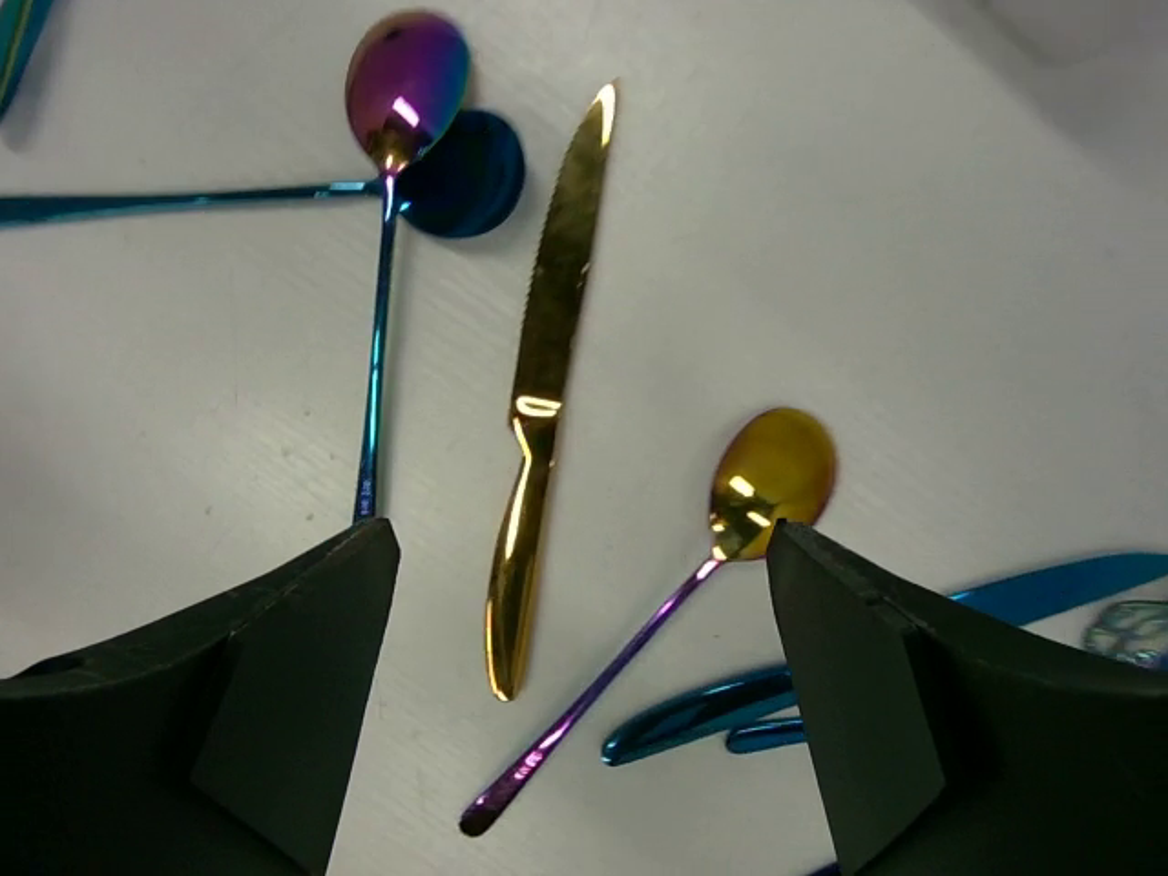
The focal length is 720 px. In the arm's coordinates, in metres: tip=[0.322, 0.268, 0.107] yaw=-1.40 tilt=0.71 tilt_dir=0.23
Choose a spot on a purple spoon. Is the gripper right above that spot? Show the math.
Purple spoon: at (406, 83)
Spot straight below the gripper: (599, 449)
Offset right in the picture ≈ -0.057 m
Offset up in the picture ≈ 0.117 m
Picture right, in the arm's axes = (cos(yaw), sin(yaw)) = (cos(-1.40), sin(-1.40)) = (0.170, -0.985)
Picture up, in the arm's axes = (-sin(yaw), cos(yaw)) = (0.985, 0.170)
Move = offset right · picture right + offset up · picture up = -0.057 · (0.170, -0.985) + 0.117 · (0.985, 0.170) = (0.106, 0.076) m
Goal = tip + move = (0.322, 0.268) + (0.106, 0.076) = (0.428, 0.344) m
Distance to move = √(0.106² + 0.076²) = 0.130 m
Lined up (within 0.02 m)? 0.130 ≥ 0.02, so no
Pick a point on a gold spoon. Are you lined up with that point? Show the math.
Gold spoon: at (776, 475)
Spot straight below the gripper: (599, 449)
Offset right in the picture ≈ 0.060 m
Offset up in the picture ≈ -0.007 m
Picture right, in the arm's axes = (cos(yaw), sin(yaw)) = (cos(-1.40), sin(-1.40)) = (0.170, -0.985)
Picture up, in the arm's axes = (-sin(yaw), cos(yaw)) = (0.985, 0.170)
Move = offset right · picture right + offset up · picture up = 0.060 · (0.170, -0.985) + (-0.007) · (0.985, 0.170) = (0.003, -0.060) m
Goal = tip + move = (0.322, 0.268) + (0.003, -0.060) = (0.325, 0.208) m
Distance to move = √(0.003² + (-0.060)²) = 0.060 m
Lined up (within 0.02 m)? 0.060 ≥ 0.02, so no
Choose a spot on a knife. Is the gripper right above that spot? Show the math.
Knife: at (548, 365)
Spot straight below the gripper: (599, 449)
Offset right in the picture ≈ -0.017 m
Offset up in the picture ≈ 0.029 m
Picture right, in the arm's axes = (cos(yaw), sin(yaw)) = (cos(-1.40), sin(-1.40)) = (0.170, -0.985)
Picture up, in the arm's axes = (-sin(yaw), cos(yaw)) = (0.985, 0.170)
Move = offset right · picture right + offset up · picture up = -0.017 · (0.170, -0.985) + 0.029 · (0.985, 0.170) = (0.026, 0.022) m
Goal = tip + move = (0.322, 0.268) + (0.026, 0.022) = (0.348, 0.290) m
Distance to move = √(0.026² + 0.022²) = 0.034 m
Lined up (within 0.02 m)? 0.034 ≥ 0.02, so no
